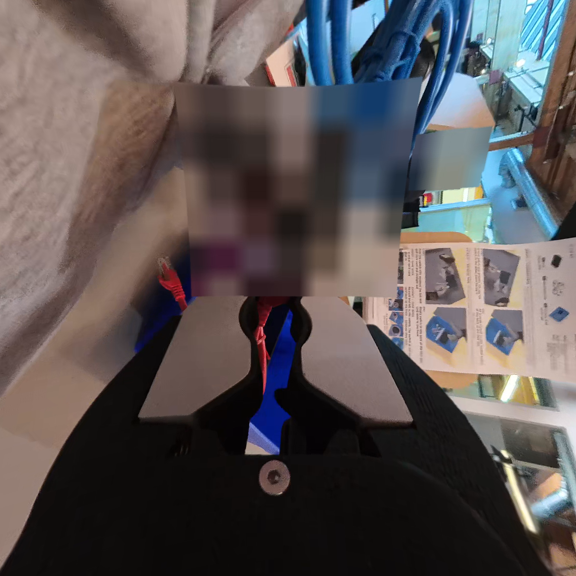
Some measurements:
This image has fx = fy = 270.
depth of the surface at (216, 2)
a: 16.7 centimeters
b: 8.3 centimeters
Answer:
b
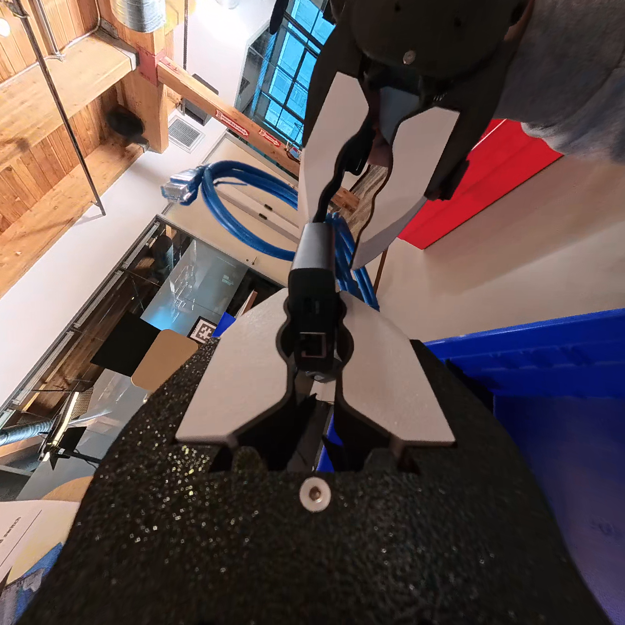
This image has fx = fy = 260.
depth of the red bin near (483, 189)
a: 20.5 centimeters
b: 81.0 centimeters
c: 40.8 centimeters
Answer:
c
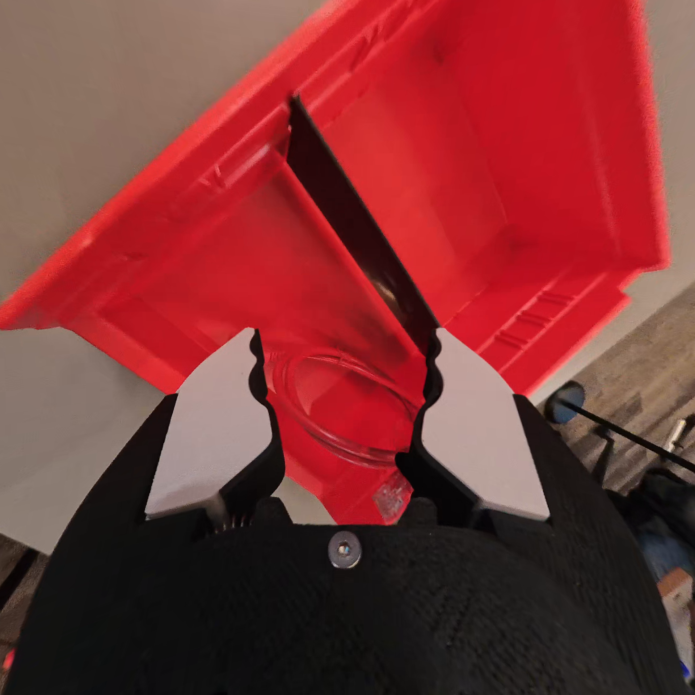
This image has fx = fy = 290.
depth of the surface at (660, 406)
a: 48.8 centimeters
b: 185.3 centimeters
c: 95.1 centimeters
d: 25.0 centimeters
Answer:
b
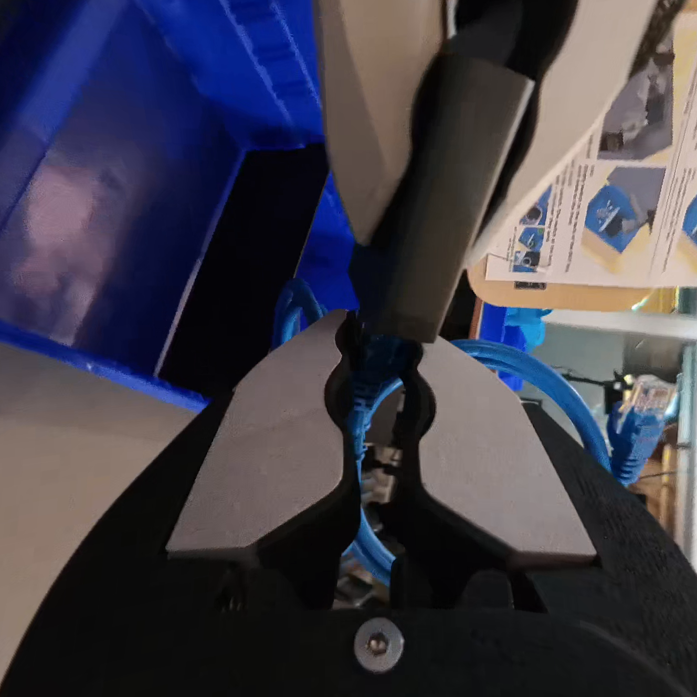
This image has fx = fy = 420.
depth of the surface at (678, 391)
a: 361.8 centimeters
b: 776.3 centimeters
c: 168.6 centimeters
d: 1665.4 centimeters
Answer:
a
